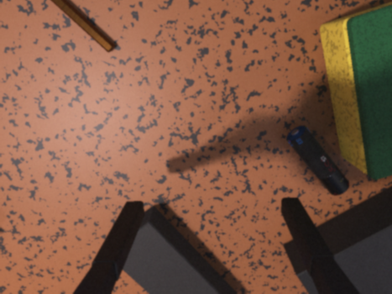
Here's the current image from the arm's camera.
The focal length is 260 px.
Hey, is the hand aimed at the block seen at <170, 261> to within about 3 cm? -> no
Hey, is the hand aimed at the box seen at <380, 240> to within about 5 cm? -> no
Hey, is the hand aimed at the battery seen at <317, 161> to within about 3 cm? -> no
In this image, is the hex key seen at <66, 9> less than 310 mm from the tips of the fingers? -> yes
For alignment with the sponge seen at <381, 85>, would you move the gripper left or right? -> right
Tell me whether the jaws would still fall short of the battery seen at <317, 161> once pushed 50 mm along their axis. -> no
